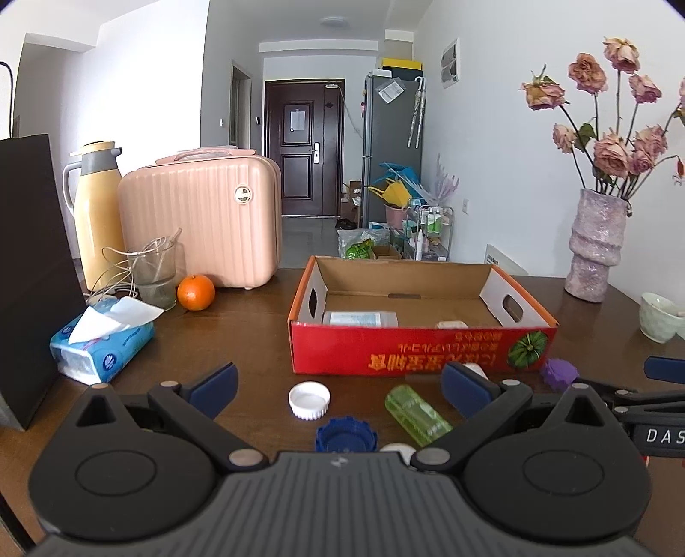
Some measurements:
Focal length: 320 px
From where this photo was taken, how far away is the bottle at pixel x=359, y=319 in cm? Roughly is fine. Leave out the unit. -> 35
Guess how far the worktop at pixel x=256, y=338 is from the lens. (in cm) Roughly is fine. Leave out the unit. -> 43
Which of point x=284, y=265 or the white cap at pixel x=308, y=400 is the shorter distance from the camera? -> white cap at pixel x=308, y=400
